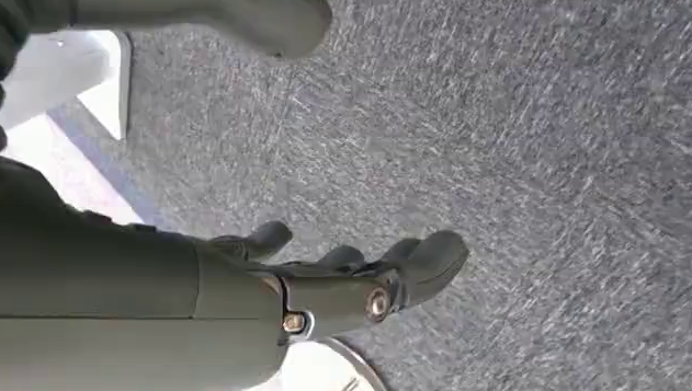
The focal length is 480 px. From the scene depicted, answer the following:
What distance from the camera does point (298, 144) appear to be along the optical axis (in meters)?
0.891

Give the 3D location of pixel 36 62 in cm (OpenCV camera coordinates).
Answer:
(-68.5, -29.4, 101.9)

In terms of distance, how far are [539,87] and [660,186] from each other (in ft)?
0.587

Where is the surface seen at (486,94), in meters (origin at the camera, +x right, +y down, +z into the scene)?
(0.189, -0.137, 0.639)

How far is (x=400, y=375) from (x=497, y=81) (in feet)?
1.928

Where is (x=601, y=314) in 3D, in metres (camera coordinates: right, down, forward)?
(0.334, 0.156, 0.630)

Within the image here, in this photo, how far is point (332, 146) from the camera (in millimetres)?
843

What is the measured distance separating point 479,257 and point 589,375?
0.213 m

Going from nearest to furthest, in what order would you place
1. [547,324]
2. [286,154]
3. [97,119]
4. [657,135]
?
1. [657,135]
2. [547,324]
3. [286,154]
4. [97,119]

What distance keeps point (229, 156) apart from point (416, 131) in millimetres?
469

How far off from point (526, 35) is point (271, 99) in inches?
18.99

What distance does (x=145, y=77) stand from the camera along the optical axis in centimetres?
113.6

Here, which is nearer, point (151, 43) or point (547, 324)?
point (547, 324)

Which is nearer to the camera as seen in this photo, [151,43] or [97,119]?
[151,43]

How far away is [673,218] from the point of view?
541 millimetres

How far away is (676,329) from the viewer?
576 millimetres

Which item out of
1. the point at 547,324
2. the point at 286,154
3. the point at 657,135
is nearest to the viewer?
the point at 657,135

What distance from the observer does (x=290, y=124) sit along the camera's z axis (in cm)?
88.6

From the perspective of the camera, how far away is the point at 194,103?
104.6 centimetres

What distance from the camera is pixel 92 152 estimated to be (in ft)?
4.779

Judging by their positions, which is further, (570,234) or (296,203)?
(296,203)

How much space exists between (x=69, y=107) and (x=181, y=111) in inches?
24.83

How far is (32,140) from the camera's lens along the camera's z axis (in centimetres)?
173.3
